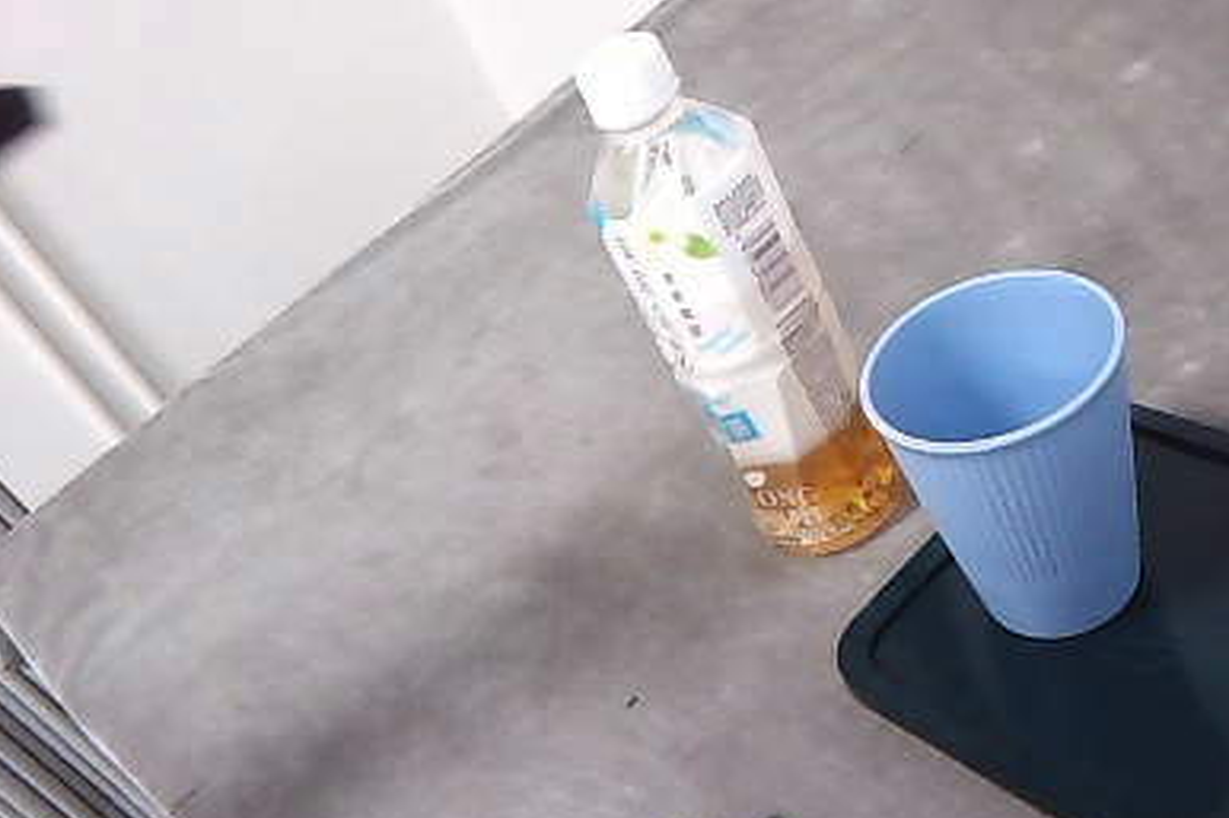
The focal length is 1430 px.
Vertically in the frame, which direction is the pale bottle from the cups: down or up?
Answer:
Up.
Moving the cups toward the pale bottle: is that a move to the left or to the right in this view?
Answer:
Left.
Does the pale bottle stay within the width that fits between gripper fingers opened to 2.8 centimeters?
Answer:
Nope.
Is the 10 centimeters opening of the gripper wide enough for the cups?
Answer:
Yep.
